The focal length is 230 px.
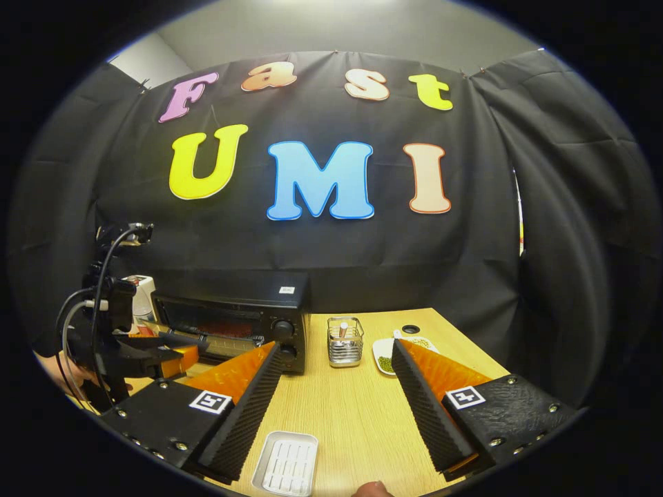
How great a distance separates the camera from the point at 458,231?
2.327 feet

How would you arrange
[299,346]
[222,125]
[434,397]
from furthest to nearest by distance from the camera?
1. [222,125]
2. [299,346]
3. [434,397]

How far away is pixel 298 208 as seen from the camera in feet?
2.27

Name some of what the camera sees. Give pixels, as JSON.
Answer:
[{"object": "oven", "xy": [233, 317]}, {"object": "small white tray", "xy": [288, 462]}, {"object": "wire basket", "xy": [344, 342]}]

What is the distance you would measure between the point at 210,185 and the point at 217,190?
0.04m

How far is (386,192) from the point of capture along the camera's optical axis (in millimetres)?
696

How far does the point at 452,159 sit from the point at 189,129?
1.04 metres

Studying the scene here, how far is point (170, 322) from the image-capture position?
1.241 ft

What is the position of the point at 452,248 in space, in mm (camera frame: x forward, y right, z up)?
(713, 435, 1)

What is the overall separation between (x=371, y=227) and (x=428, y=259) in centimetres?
23.8

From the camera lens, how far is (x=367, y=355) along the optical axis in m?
0.46

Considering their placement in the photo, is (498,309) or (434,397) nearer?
(434,397)

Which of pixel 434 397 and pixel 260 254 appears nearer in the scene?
pixel 434 397

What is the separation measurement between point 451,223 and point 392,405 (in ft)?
2.21

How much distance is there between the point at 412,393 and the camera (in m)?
0.09

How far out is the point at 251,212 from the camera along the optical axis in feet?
2.26

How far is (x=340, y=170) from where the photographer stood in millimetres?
683

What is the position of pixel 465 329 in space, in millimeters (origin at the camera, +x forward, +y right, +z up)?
(704, 530, -359)
